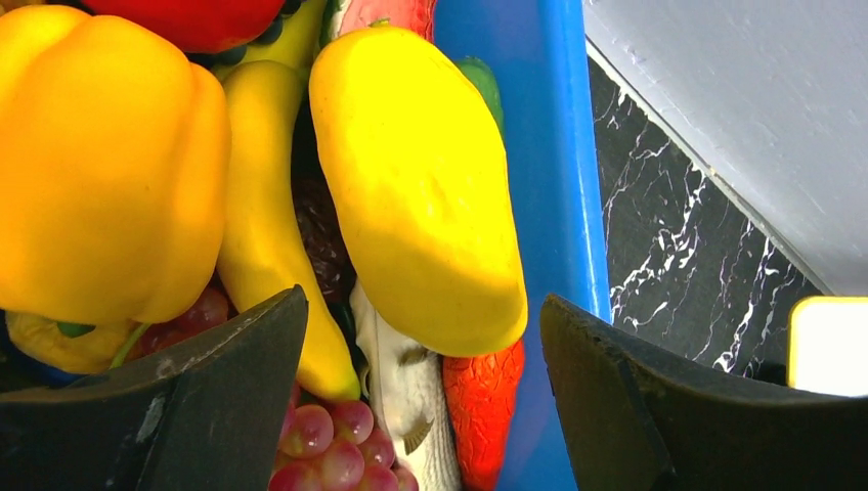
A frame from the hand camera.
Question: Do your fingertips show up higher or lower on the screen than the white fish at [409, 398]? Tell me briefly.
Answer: The fingertips are higher in the photo.

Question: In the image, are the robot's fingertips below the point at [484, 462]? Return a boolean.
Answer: False.

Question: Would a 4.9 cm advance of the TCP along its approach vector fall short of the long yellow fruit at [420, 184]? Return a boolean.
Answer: false

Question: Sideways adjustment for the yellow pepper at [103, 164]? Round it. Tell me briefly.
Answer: Probably 7 cm to the left.

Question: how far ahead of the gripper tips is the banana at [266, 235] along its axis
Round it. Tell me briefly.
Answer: About 3 cm.

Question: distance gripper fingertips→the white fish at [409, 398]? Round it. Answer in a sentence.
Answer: Distance is 7 cm.

